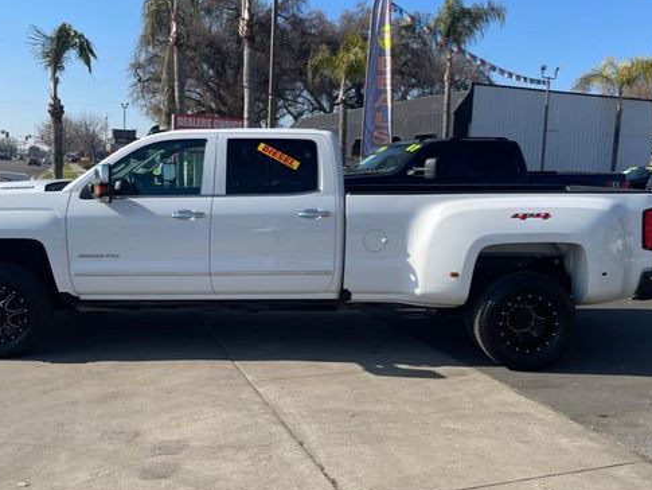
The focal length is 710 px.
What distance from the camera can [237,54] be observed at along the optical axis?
1522 inches

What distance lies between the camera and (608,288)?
6026mm

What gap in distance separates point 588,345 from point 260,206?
135 inches

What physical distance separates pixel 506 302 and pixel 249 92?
11473 mm

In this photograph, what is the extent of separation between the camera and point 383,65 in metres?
14.8

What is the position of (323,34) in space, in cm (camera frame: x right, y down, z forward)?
(-16, -1197, 4026)

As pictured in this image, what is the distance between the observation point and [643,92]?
151ft

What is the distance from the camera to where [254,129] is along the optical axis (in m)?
6.35

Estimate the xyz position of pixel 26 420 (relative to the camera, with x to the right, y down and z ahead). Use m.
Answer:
(-1.98, 1.16, 4.65)

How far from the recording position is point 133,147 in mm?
5995

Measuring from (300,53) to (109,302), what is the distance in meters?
35.8

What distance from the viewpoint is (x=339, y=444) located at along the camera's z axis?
432cm

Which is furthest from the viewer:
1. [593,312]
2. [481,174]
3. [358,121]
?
[358,121]

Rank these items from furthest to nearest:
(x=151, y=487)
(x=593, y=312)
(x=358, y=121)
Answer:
(x=358, y=121) > (x=593, y=312) > (x=151, y=487)

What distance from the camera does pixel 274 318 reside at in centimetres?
768

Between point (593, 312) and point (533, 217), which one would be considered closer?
point (533, 217)

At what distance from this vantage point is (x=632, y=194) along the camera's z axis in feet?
19.8

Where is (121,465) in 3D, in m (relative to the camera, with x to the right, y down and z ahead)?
(-1.15, 1.23, 3.99)

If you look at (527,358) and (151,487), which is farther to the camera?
(527,358)

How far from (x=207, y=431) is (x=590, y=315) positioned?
5.27 m

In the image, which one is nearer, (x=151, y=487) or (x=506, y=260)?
(x=151, y=487)

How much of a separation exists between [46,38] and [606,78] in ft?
74.3

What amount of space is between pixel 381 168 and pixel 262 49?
2983cm
